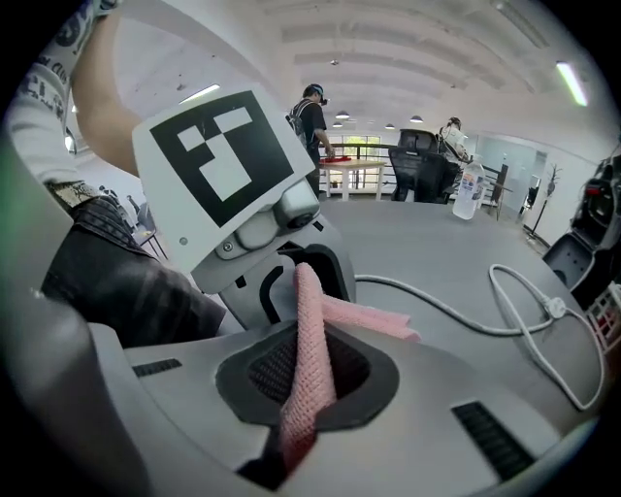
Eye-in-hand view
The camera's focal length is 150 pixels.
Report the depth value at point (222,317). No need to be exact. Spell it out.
One hundred sixty-two millimetres

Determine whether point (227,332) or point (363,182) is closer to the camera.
Point (227,332)

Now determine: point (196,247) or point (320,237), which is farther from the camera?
Point (320,237)

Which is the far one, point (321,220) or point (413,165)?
Point (413,165)

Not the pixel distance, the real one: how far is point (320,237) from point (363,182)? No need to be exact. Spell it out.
Three thousand three hundred eighty-two millimetres

